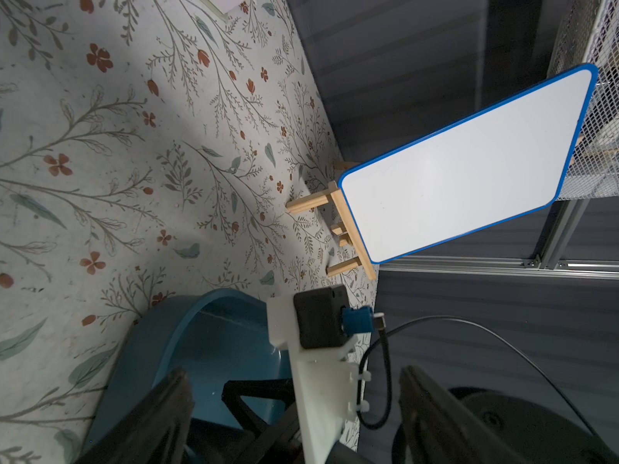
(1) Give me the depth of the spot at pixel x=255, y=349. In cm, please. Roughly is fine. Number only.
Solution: 31
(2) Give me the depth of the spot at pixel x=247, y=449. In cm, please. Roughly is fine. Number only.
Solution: 13
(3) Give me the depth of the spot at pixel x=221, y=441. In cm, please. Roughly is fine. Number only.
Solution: 14
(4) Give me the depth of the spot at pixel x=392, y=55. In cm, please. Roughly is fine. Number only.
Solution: 47
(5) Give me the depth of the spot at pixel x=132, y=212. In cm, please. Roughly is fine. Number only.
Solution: 19
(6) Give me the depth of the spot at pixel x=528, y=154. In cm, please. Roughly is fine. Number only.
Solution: 36
